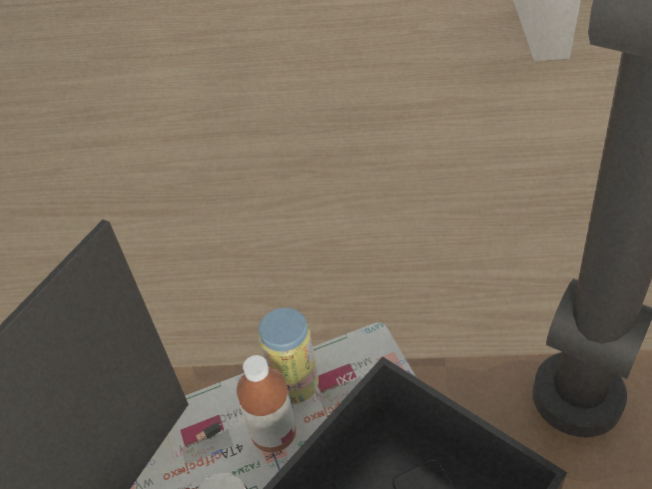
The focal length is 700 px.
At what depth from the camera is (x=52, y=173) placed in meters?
2.57

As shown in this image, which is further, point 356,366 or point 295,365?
point 356,366

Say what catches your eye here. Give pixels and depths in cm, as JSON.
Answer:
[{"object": "jar", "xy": [290, 351], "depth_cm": 92.3}, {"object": "bottle", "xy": [266, 405], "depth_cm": 88.2}, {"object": "plug", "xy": [209, 431], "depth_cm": 98.2}]

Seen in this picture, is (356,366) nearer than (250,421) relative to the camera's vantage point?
No

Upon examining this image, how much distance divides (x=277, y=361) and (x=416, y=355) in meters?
1.02

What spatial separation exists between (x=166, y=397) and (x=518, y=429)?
0.48m

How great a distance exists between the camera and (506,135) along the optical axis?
2503mm

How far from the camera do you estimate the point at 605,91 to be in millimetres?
2632

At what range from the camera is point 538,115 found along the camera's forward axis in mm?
2566

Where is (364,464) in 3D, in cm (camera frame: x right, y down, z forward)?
(5.2, 29.5, 93.9)

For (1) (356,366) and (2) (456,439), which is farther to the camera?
(1) (356,366)

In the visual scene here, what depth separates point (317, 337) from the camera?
77.27 inches

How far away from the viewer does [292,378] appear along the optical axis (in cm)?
96.2

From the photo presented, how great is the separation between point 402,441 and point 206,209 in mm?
1551

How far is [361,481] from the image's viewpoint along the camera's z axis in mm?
923

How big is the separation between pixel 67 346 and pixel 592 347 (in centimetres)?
58.4

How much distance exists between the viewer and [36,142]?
8.910ft

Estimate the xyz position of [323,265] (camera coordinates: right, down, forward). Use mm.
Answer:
(-9, 66, 2147)
